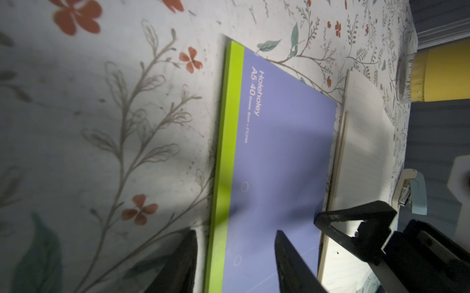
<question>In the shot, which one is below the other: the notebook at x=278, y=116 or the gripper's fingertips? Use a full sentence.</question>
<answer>The gripper's fingertips appear below the notebook at x=278, y=116 in the shot.</answer>
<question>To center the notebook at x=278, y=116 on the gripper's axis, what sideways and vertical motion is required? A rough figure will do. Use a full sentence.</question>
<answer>To center the notebook at x=278, y=116 on the tool axis, the gripper moves 3 cm right and 5 cm up.</answer>
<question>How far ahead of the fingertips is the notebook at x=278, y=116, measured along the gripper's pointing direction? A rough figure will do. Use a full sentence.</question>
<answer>Moving straight along its axis, the tool tip reaches the level of the notebook at x=278, y=116 after 6 cm.</answer>
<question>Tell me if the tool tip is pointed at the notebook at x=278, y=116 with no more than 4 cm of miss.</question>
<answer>no</answer>
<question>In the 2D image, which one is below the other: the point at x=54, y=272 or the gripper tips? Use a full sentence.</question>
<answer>In the 2D image, the point at x=54, y=272 is below the gripper tips.</answer>
